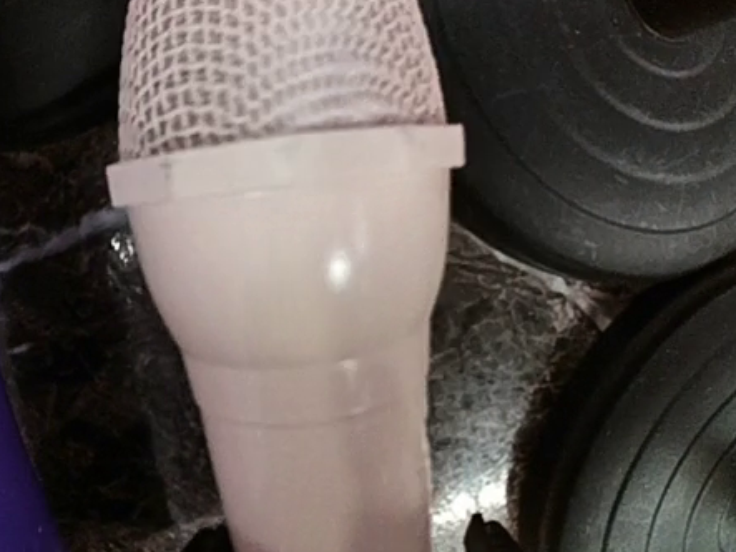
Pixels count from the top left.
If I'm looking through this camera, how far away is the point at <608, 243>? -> 0.098 m
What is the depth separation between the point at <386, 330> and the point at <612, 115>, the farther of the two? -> 0.023 m
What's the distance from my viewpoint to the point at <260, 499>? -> 0.073 m
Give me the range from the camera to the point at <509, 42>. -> 0.087 m
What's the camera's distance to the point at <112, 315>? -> 0.103 m
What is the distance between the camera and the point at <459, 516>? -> 0.118 m
